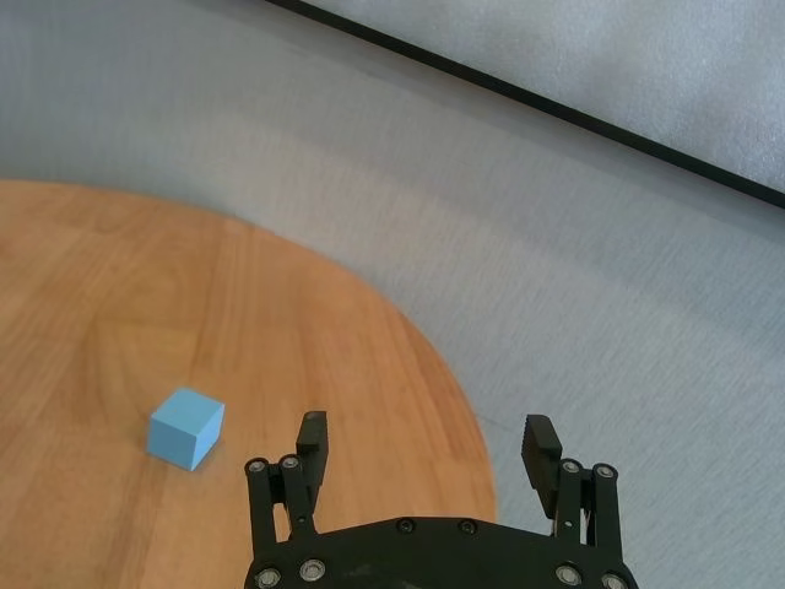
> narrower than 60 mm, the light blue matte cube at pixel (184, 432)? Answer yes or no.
Yes.
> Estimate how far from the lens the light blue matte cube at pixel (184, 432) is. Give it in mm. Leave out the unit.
268
